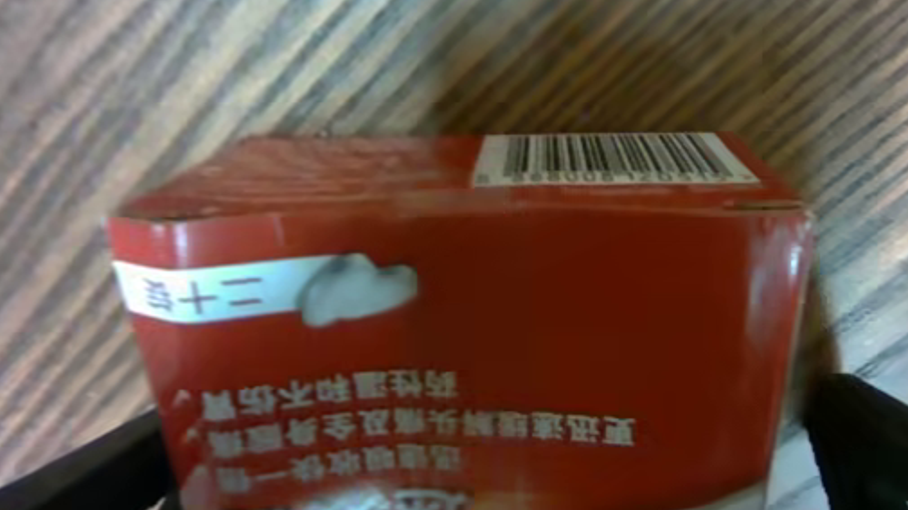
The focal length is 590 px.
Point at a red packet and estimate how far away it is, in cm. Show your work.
Pixel: (466, 322)
Edge pixels: (136, 326), (795, 324)
Apparent size = √((795 − 136)² + (326 − 324)²) = 659 px
Actual size ≈ 7.0 cm
Distance = focal length × actual size ÷ apparent size = 590 × 7.0 ÷ 659 = 6.3 cm
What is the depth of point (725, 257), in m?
0.057
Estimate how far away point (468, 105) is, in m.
0.085
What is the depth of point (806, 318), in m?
0.095
